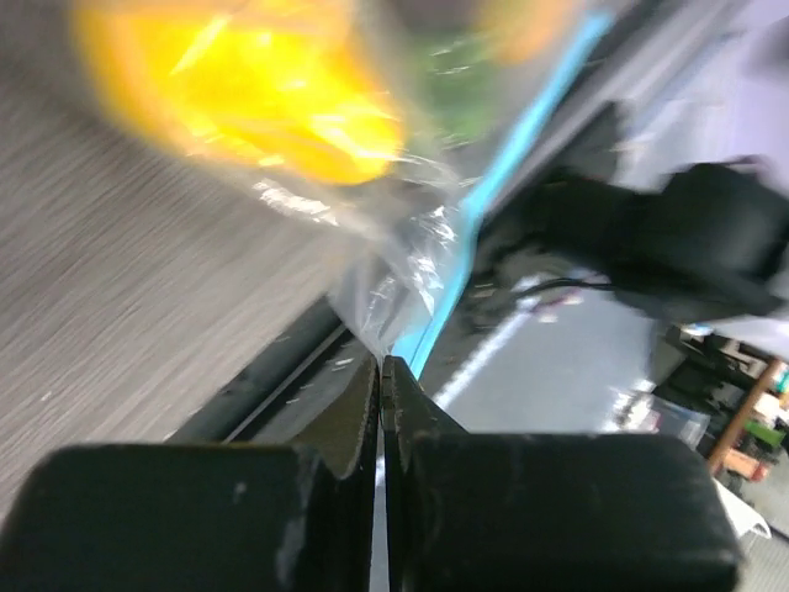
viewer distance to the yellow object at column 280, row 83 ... 0.181 metres
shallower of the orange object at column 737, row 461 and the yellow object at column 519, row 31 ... The yellow object
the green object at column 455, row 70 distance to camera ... 0.247 metres
